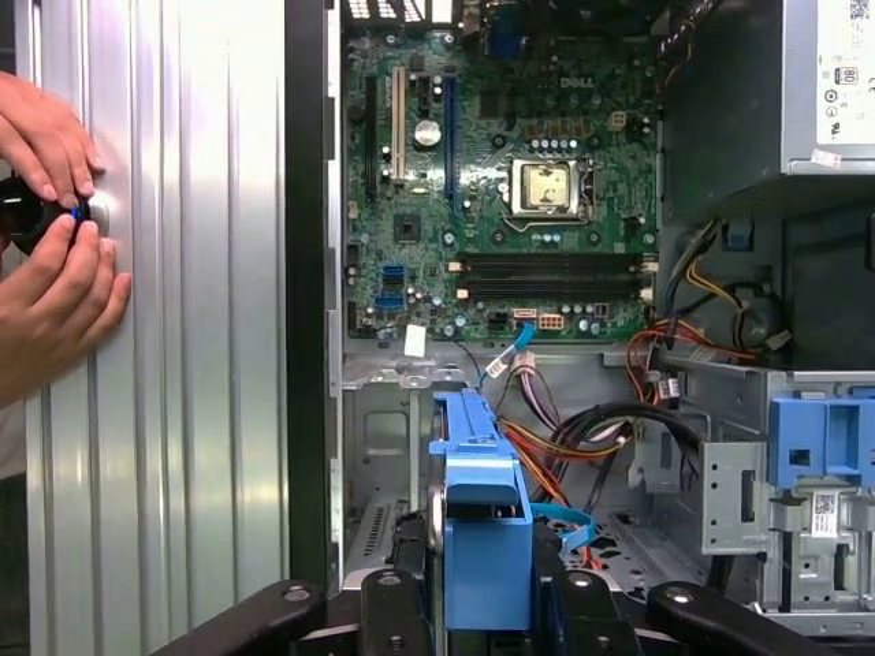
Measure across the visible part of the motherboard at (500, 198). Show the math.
Physical size: about 22.9 cm
Edge pixels: (499, 337), (502, 41)
Size in pixels = sqrt((502 - 499)^2 + (337 - 41)^2) = 296 px
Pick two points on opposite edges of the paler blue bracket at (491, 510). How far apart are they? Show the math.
Physical size: about 2.0 cm
Edge pixels: (446, 514), (529, 507)
Size in pixels = sqrt((529 - 446)^2 + (514 - 507)^2) = 83 px
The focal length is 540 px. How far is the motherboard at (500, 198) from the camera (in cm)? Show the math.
Distance = focal length * physical size / size in pixels = 540 * 22.9 / 296 = 41.8 cm
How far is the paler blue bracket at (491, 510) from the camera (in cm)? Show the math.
Distance = focal length * physical size / size in pixels = 540 * 2.0 / 83 = 13.0 cm
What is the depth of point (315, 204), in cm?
26.8
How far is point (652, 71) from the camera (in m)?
0.42
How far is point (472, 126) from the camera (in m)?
0.42
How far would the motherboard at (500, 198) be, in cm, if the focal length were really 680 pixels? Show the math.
Distance = focal length * physical size / size in pixels = 680 * 22.9 / 296 = 52.6 cm
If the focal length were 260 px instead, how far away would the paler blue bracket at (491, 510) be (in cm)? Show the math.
Distance = focal length * physical size / size in pixels = 260 * 2.0 / 83 = 6.3 cm
